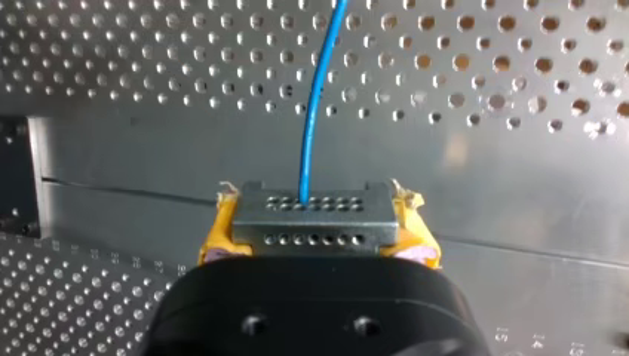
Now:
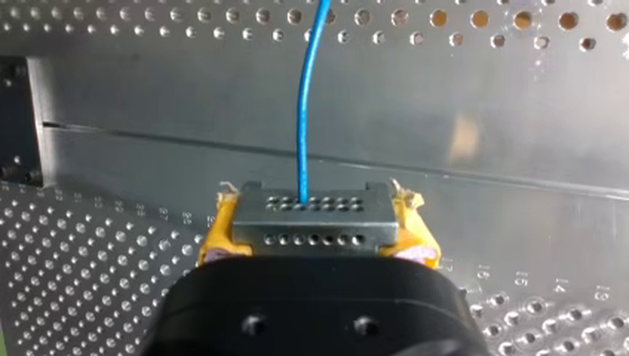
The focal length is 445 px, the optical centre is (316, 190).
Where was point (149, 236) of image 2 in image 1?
[144, 287]
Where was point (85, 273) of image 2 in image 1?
[80, 321]
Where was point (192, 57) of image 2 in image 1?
[189, 121]
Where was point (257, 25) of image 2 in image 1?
[251, 97]
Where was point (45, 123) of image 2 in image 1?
[44, 178]
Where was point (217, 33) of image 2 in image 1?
[213, 102]
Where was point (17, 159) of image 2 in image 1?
[15, 211]
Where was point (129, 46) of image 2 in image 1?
[129, 111]
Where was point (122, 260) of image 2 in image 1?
[117, 309]
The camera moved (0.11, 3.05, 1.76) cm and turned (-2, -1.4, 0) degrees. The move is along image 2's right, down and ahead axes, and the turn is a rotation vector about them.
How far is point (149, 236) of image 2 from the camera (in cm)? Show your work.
In image 1: (144, 287)
Lens distortion: small
Corrected for the turn = (144, 287) rotated by (2, 1.4, 0) degrees = (158, 270)
Parallax in y = 270 − 236 = 34 px
Pixels from centre = 270 − 190 = 80 px
Depth = (focal length × move down − pixels from centre × move ahead) / parallax = (445 × 3.05 − 80 × 1.76) / 34 = (1357.25 − 140.8) / 34 = 1216.45 / 34 = 35.8 cm
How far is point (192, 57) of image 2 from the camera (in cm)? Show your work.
In image 1: (189, 121)
Lens distortion: small
Corrected for the turn = (189, 121) rotated by (2, 1.4, 0) degrees = (200, 106)
Parallax in y = 106 − 57 = 49 px
Pixels from centre = 106 − 190 = -84 px
Depth = (focal length × move down − pixels from centre × move ahead) / parallax = (445 × 3.05 − (-84) × 1.76) / 49 = (1357.25 − (-147.84)) / 49 = 1505.09 / 49 = 30.7 cm
